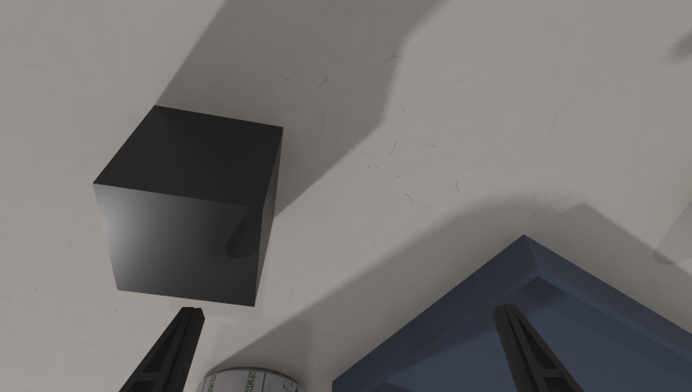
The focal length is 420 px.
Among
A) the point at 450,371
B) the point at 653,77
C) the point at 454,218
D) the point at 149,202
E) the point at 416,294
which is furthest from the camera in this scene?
the point at 450,371

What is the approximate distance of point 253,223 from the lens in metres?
0.110

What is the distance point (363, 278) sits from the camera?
18.5cm

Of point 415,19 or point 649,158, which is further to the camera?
point 649,158

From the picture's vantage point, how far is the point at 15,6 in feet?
0.381

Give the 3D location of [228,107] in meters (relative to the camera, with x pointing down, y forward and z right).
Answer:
(-0.028, 0.135, -0.037)

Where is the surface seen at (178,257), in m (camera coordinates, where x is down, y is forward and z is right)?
(0.017, 0.118, -0.047)

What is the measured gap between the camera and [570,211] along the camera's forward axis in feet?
0.525

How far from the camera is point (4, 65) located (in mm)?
127

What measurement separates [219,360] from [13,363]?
0.115 m

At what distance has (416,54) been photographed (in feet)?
0.404

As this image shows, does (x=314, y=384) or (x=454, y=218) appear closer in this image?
(x=454, y=218)

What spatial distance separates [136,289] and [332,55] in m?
0.091

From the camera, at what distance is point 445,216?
162mm

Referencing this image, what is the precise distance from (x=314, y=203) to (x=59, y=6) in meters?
0.096

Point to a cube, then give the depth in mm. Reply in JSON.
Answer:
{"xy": [191, 206], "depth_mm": 107}

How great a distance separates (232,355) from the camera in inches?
8.89

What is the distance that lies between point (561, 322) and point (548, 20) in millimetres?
142
